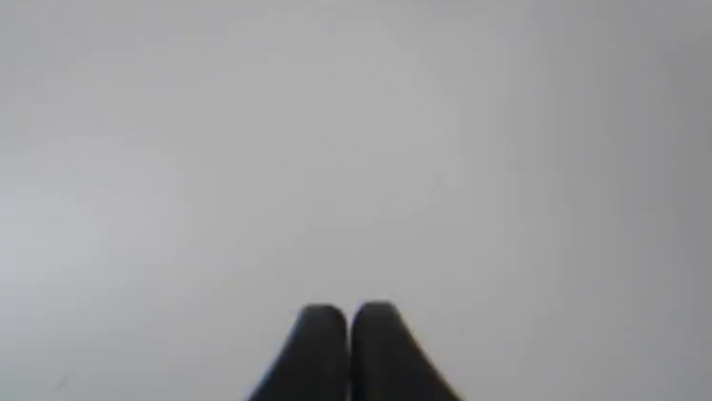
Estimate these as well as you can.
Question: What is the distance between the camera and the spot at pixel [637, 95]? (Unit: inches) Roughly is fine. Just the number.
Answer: 14

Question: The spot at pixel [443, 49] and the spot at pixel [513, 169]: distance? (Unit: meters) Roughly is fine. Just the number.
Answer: 0.05

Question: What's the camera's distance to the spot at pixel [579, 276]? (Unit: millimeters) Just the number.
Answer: 313

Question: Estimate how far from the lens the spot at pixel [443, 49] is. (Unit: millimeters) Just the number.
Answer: 318

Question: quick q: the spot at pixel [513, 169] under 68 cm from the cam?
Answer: Yes

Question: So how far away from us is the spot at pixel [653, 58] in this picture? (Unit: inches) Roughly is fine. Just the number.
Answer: 14

